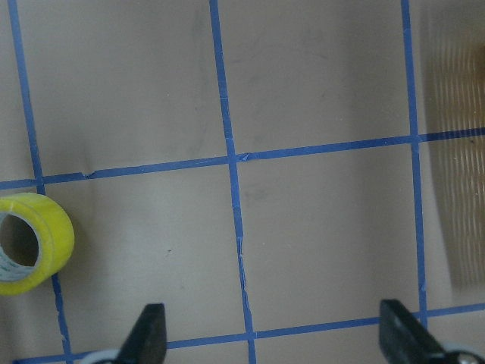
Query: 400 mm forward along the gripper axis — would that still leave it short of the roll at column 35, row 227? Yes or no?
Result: no
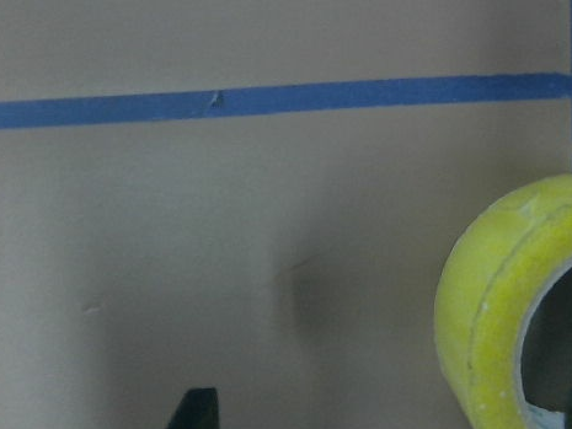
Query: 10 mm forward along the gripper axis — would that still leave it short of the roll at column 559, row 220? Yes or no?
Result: yes
